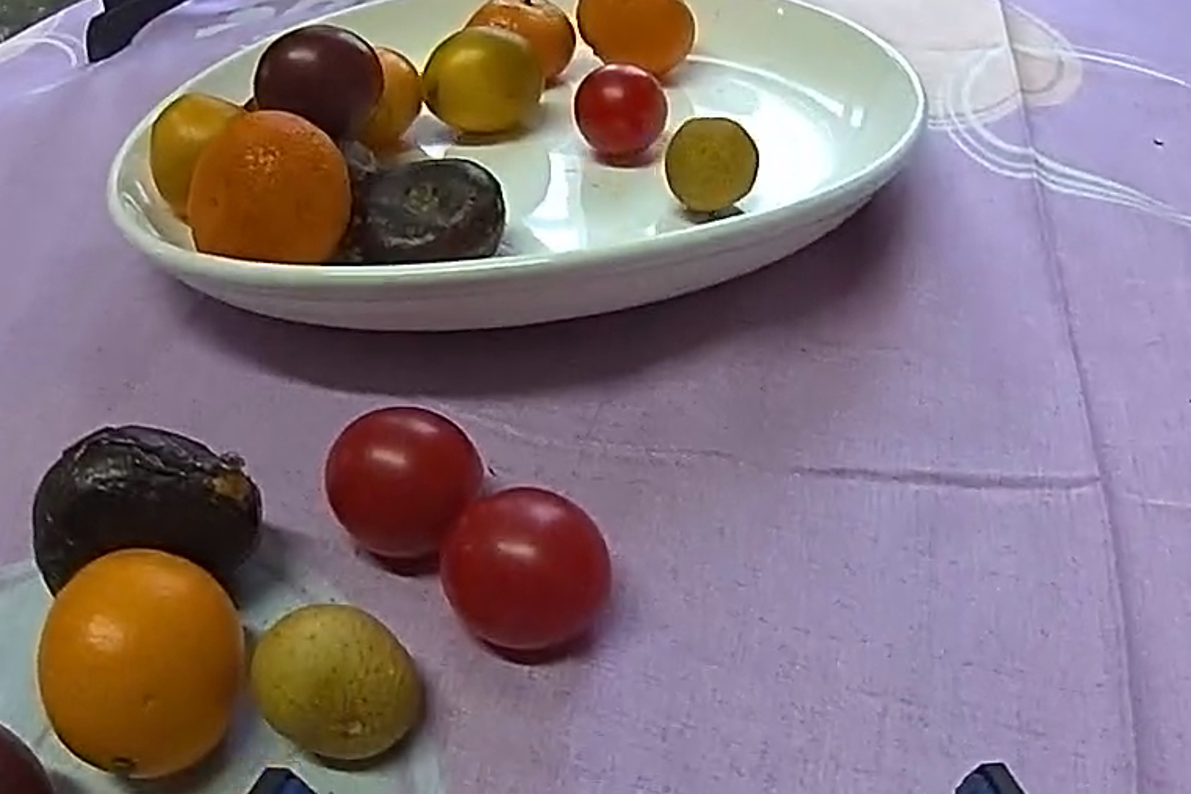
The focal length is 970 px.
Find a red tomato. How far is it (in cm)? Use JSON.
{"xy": [525, 556], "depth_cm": 15.8}
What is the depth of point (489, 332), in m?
0.234
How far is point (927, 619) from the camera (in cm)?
17.1
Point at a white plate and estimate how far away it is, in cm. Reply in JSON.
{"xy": [830, 105], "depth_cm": 29.6}
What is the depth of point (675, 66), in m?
0.328
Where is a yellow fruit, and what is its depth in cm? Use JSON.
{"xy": [481, 75], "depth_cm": 28.3}
